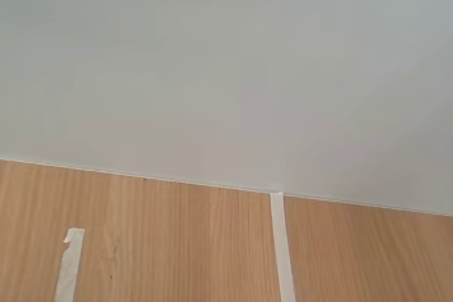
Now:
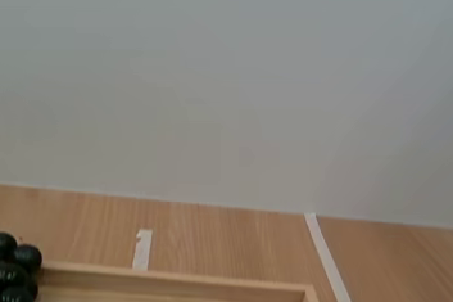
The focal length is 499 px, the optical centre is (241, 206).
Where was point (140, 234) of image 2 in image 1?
[69, 237]
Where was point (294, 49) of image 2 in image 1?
[277, 22]
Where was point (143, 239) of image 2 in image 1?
[72, 245]
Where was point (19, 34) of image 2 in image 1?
out of view
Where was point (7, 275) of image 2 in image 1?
out of view
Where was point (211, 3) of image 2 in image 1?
out of view
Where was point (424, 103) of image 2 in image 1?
[437, 95]
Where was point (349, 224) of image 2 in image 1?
[320, 209]
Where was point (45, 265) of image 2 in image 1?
out of view
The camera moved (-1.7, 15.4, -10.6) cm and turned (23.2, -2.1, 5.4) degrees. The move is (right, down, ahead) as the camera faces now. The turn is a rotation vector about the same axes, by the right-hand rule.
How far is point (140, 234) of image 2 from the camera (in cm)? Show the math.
Same point in image 1: (69, 237)
Lens distortion: small
With the camera's turn undone = (69, 237) rotated by (-23.2, 2.1, -5.4) degrees = (84, 474)
Parallax in y = 474 - 234 = 240 px
Pixels from centre = 474 - 206 = 268 px
Depth = (focal length × move down - pixels from centre × move ahead) / parallax = (499 × 15.4 - 268 × (-10.6)) / 240 = (7684.6 - (-2840.8)) / 240 = 10525.4 / 240 = 43.9 cm
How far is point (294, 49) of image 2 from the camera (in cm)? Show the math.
Same point in image 1: (277, 22)
Lens distortion: small
With the camera's turn undone = (277, 22) rotated by (-23.2, 2.1, -5.4) degrees = (286, 228)
Parallax in y = 228 - 49 = 179 px
Pixels from centre = 228 - 206 = 22 px
Depth = (focal length × move down - pixels from centre × move ahead) / parallax = (499 × 15.4 - 22 × (-10.6)) / 179 = (7684.6 - (-233.2)) / 179 = 7917.8 / 179 = 44.2 cm
